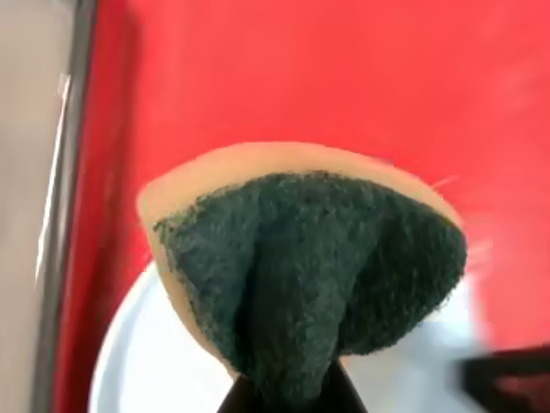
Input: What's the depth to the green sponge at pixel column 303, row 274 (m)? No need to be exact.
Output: 0.07 m from the camera.
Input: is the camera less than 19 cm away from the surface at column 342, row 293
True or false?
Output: True
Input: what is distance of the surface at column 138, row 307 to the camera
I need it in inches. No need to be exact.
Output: Close to 8 in.
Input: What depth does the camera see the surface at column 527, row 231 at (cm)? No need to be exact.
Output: Around 28 cm.
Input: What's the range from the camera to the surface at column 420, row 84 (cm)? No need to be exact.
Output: Depth: 26 cm.
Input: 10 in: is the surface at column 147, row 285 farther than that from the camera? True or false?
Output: False
